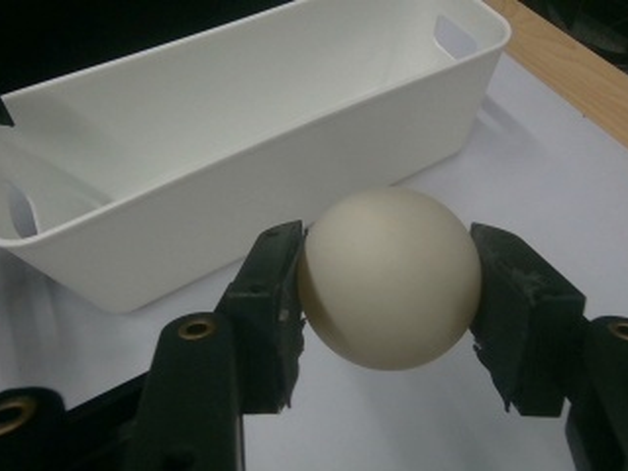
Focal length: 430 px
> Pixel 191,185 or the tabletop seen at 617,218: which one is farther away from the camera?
The tabletop seen at 617,218 sits farther back.
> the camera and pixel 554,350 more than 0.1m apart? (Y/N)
N
